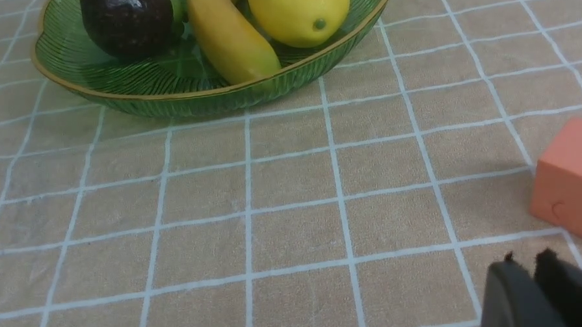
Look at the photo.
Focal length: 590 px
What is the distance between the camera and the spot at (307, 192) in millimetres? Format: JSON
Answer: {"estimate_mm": 309}
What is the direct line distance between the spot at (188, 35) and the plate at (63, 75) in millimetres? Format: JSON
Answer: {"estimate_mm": 98}
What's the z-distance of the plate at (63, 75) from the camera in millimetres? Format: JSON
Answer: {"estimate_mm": 388}
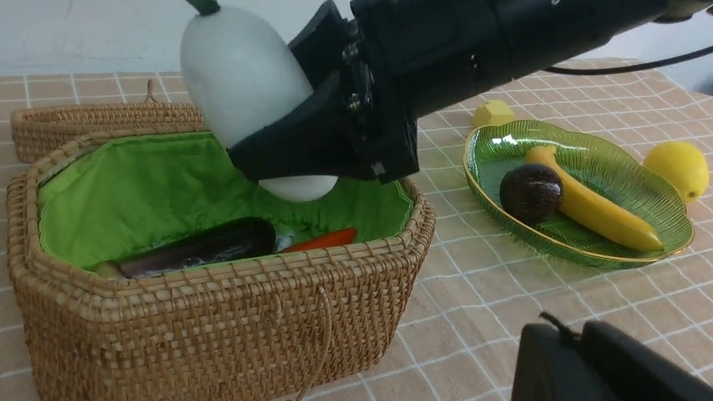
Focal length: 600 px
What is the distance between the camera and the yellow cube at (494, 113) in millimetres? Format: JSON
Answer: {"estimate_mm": 774}
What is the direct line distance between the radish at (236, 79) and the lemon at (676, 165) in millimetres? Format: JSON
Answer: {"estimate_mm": 590}
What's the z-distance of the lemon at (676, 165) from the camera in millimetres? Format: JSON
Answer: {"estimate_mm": 719}
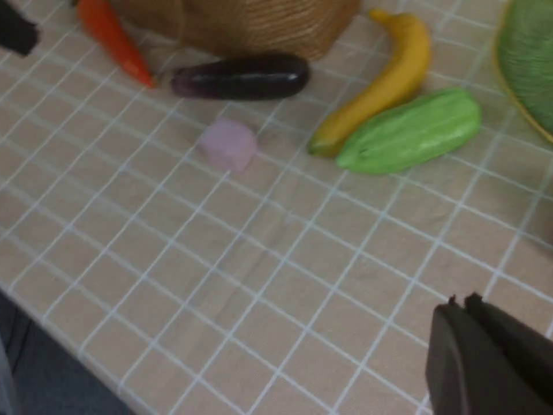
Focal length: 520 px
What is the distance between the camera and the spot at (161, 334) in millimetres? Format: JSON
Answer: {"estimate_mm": 422}
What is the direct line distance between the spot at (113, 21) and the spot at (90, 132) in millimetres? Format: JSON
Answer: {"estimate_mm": 128}
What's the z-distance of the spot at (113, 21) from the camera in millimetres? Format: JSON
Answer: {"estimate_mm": 571}
